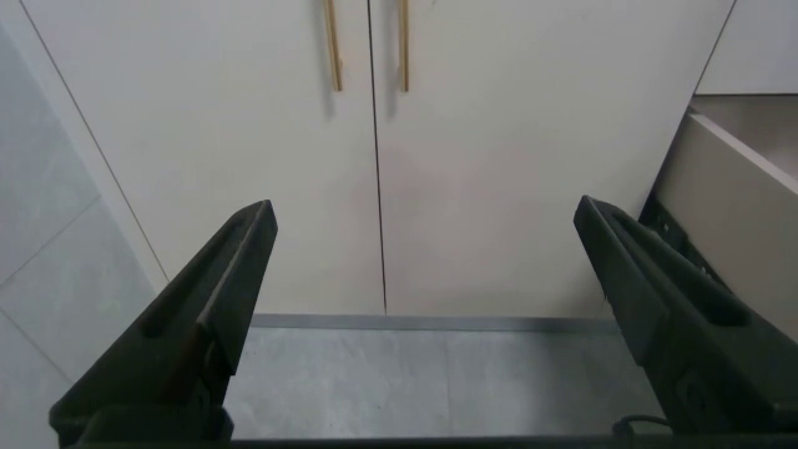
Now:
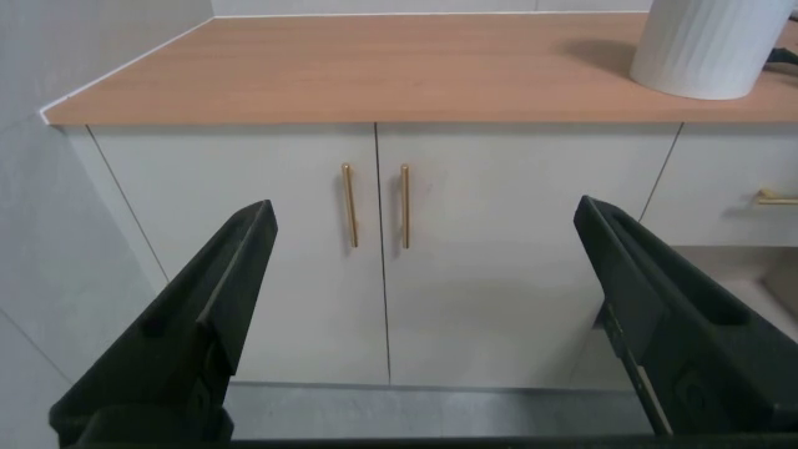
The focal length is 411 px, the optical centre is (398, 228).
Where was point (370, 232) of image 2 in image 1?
[358, 73]
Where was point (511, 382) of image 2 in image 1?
[528, 311]
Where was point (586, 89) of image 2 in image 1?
out of view
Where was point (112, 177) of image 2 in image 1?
out of view
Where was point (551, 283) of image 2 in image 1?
[587, 157]
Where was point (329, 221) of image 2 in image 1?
[304, 54]
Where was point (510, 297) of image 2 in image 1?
[534, 179]
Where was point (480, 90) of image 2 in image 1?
out of view
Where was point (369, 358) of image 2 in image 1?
[361, 276]
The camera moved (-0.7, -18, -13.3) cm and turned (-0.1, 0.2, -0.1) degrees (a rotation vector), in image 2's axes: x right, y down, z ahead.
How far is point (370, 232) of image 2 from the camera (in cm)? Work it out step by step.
Same point in image 1: (358, 73)
Lens distortion: small
With the camera's turn undone = (358, 73) rotated by (0.1, -0.2, 0.1) degrees = (357, 72)
Shift in y = 72 - 232 = -160 px
Pixels from centre = 72 - 228 = -156 px
Depth = (focal length × move down - pixels from centre × move ahead) / shift = (411 × (-18) - (-156) × (-13.3)) / (-160) = (-7398 - 2074.8) / (-160) = -9472.8 / (-160) = 59.2 cm
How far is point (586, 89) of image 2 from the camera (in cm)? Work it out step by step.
Same point in image 1: out of view, so can't triangulate
Estimated depth ≈ 50.4 cm
